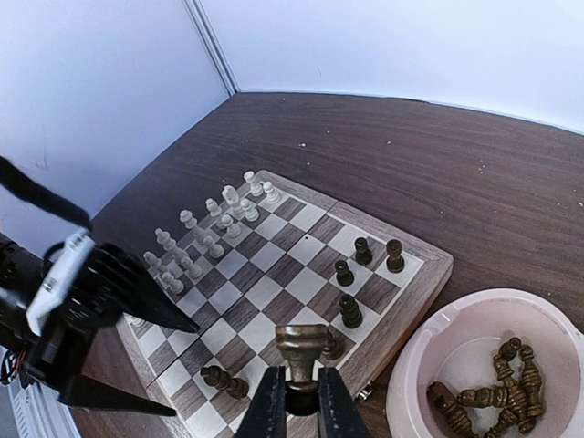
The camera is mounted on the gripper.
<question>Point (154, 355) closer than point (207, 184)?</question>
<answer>Yes.</answer>
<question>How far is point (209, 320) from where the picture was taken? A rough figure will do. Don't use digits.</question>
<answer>Twenty-nine centimetres.</answer>
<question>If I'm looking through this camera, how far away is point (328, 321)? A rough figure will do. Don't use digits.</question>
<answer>Twenty-five centimetres.</answer>
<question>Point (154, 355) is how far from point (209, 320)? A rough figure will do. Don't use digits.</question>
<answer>Seven centimetres.</answer>
